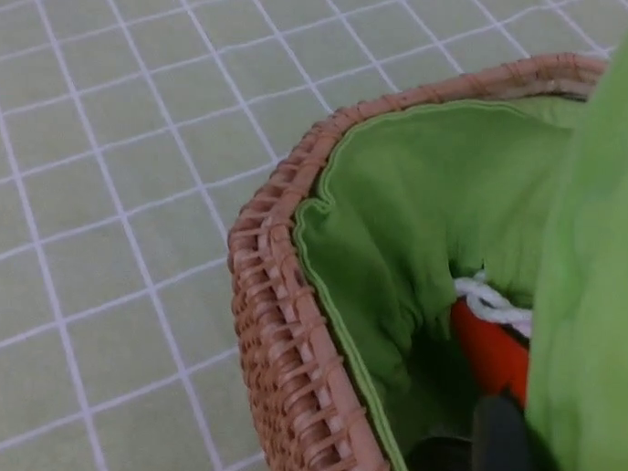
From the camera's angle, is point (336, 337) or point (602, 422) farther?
point (336, 337)

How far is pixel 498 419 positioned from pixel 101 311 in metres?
0.31

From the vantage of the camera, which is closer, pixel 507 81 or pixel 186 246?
pixel 507 81

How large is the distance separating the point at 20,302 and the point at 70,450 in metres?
0.09

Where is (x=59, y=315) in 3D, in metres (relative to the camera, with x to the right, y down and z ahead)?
(-0.115, 0.036, 0.384)

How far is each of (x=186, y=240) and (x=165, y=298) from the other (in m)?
0.04

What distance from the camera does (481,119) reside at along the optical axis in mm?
275

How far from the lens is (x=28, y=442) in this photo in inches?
13.46

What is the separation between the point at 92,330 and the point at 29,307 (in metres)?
0.03

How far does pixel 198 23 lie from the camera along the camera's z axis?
1.731ft

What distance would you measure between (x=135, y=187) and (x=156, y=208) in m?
0.02

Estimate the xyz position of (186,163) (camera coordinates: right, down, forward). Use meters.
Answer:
(-0.067, -0.038, 0.444)

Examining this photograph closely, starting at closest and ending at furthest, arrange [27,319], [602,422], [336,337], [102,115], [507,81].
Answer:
[602,422] < [336,337] < [507,81] < [27,319] < [102,115]

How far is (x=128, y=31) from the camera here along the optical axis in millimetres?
526

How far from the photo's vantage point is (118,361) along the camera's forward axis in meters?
0.36

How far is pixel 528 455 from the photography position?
0.302ft

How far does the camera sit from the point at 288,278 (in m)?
0.22

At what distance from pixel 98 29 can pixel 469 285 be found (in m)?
0.33

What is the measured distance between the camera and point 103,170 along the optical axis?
0.45m

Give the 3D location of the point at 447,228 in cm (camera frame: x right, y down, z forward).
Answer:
(4.9, -0.3, 29.8)

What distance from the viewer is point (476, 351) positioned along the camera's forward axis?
0.978 ft

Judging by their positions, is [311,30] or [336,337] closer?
[336,337]

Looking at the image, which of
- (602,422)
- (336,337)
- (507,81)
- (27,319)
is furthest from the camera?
(27,319)
